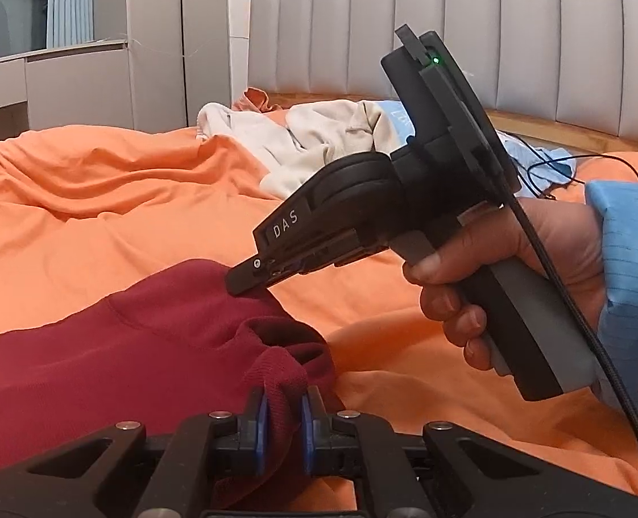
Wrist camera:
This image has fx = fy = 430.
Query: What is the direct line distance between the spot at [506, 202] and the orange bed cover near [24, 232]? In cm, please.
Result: 70 cm.
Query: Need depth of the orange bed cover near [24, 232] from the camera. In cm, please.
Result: 58 cm.
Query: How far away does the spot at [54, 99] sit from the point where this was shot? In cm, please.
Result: 140 cm.
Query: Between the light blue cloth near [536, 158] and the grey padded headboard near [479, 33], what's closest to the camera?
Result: The light blue cloth.
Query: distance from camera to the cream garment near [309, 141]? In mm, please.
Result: 802 mm.
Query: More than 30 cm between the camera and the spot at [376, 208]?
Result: No.
